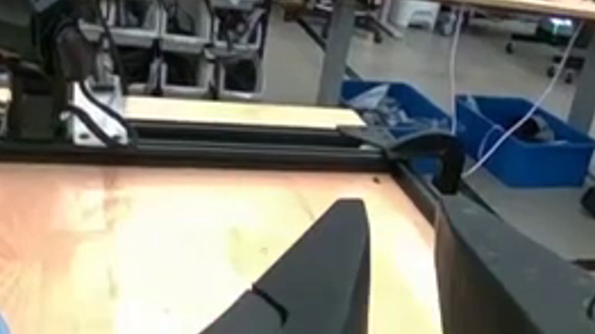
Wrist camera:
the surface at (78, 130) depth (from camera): 701 mm.
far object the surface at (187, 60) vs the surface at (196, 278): The surface at (187, 60).
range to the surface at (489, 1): 2422 mm.
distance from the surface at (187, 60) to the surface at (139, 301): 1889 mm.
